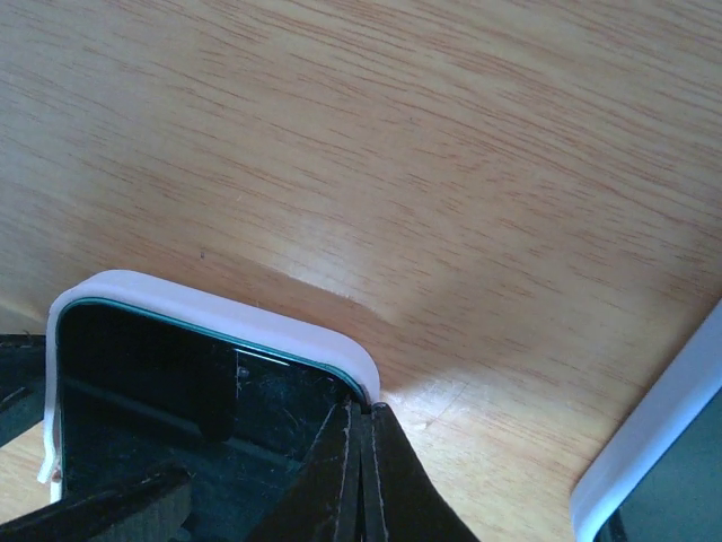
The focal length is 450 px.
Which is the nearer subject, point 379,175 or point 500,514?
point 379,175

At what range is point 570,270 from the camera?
3.38 inches

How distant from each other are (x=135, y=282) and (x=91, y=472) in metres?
0.056

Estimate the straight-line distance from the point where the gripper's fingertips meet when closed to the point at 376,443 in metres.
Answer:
0.020

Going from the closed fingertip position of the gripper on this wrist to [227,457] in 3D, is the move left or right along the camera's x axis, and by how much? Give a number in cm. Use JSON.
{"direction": "left", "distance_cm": 3.2}

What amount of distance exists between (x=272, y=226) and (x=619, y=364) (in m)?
0.078

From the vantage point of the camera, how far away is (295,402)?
0.318 ft

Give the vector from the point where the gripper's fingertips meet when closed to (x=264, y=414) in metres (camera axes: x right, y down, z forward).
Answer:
(-0.022, -0.001, 0.004)

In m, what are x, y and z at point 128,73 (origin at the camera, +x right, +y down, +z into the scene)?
(-0.046, -0.038, 0.087)

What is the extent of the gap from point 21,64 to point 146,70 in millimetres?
28

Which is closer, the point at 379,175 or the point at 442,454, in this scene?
the point at 379,175

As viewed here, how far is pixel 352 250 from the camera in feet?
0.304

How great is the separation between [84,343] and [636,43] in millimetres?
123

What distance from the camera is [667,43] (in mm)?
69

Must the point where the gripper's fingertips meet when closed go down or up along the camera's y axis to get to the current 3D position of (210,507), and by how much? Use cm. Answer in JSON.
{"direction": "down", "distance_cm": 2.9}

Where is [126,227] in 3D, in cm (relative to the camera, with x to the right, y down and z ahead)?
(-5.3, -0.9, 10.1)

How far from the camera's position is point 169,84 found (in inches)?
3.40

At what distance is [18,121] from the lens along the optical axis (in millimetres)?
96

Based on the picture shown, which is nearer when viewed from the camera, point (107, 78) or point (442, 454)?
point (107, 78)

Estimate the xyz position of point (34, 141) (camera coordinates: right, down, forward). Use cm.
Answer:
(-7.1, -2.8, 9.7)

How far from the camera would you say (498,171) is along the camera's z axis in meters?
0.081

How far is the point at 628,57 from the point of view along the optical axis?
0.071 metres

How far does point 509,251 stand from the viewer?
87 millimetres

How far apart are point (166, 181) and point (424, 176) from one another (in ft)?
0.179

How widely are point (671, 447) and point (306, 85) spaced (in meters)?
0.097
